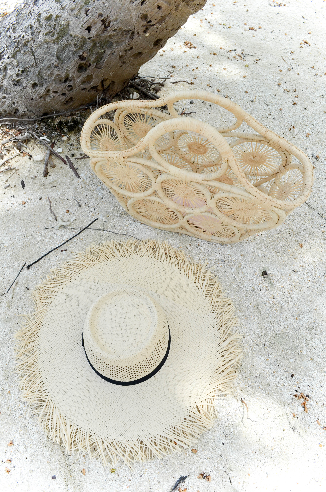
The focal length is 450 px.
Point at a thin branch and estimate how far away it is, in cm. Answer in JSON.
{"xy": [89, 229], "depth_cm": 118.1}
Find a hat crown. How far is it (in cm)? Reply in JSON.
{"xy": [125, 335], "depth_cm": 80.2}
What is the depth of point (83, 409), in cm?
83.2
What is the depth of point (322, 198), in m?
1.296
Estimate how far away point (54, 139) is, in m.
1.355
